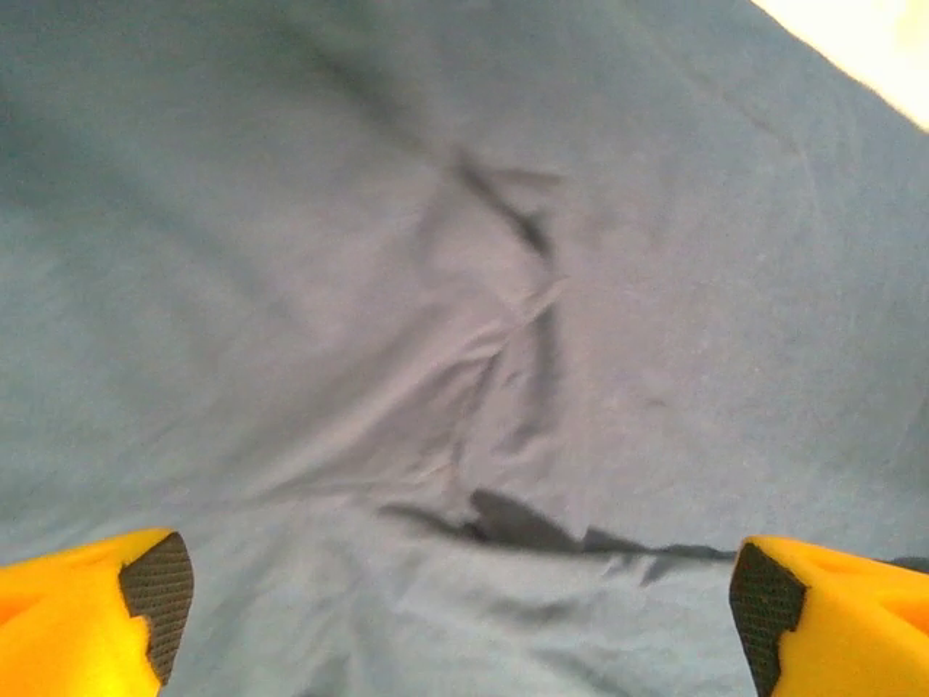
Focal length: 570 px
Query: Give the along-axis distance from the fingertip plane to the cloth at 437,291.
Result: Still 4.7 in.
